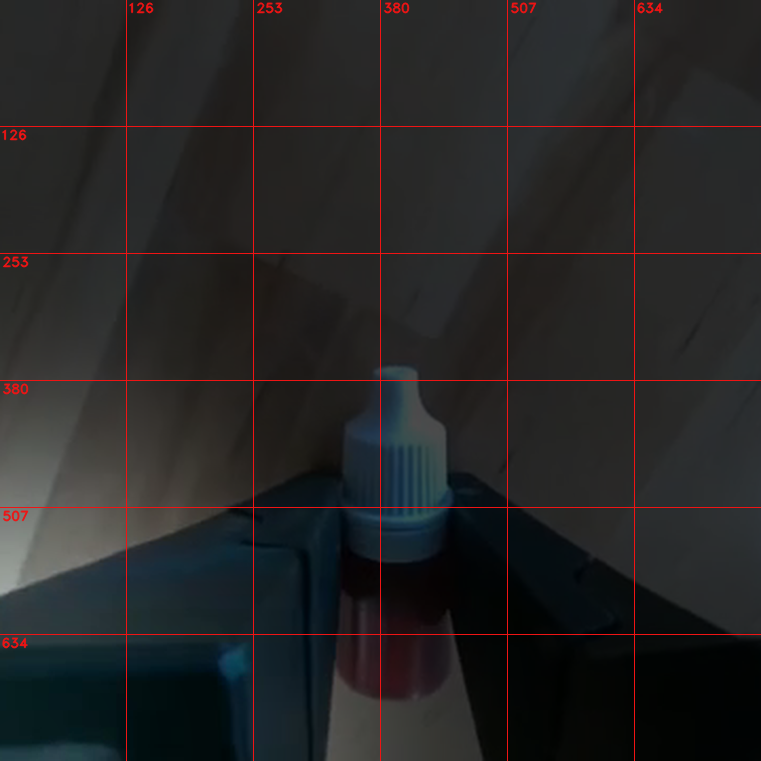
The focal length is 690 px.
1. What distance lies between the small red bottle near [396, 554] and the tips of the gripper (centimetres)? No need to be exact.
Something like 2 cm.
